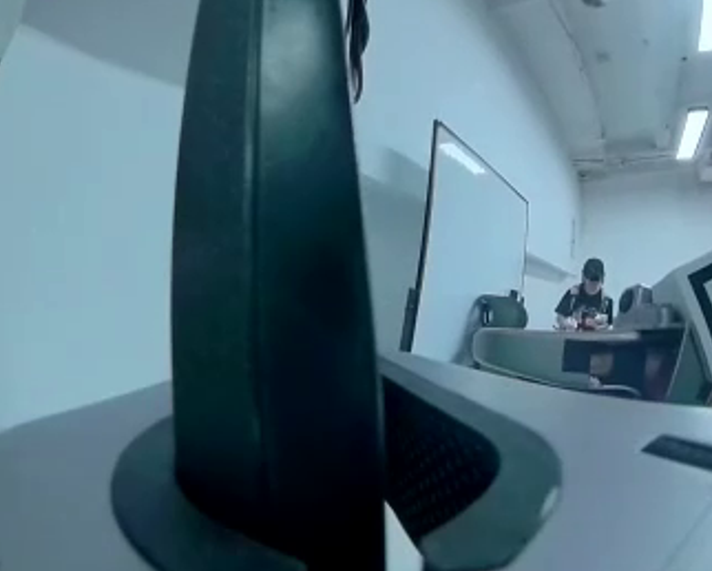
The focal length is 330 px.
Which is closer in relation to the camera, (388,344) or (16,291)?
(16,291)

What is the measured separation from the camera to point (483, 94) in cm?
159.5

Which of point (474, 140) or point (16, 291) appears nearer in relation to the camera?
point (16, 291)

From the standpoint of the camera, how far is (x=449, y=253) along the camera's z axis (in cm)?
114.9

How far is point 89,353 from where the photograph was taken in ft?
1.680

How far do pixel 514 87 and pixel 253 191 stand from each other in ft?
8.561

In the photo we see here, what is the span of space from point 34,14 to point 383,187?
101.7 centimetres

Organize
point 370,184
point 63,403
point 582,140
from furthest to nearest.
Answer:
point 582,140 > point 370,184 > point 63,403

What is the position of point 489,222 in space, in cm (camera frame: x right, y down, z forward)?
(58.2, -25.3, 139.6)

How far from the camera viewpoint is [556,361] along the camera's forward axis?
7.10 inches

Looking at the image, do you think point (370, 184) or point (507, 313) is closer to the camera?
point (370, 184)

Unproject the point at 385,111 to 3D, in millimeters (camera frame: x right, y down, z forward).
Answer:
(113, -578, 1021)

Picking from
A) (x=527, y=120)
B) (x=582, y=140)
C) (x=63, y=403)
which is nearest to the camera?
(x=63, y=403)

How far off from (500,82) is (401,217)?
1.302 m

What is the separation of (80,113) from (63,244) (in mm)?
234

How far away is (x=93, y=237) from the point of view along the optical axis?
1.576 ft

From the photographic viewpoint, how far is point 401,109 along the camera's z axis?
1083mm

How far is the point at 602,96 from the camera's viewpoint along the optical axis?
2.301m

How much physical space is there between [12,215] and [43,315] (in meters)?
0.178

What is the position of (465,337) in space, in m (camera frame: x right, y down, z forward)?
(0.427, 0.212, 1.333)

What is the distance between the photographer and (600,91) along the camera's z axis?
226.1 cm

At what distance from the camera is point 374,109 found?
0.979 m

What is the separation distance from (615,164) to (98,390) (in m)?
4.921
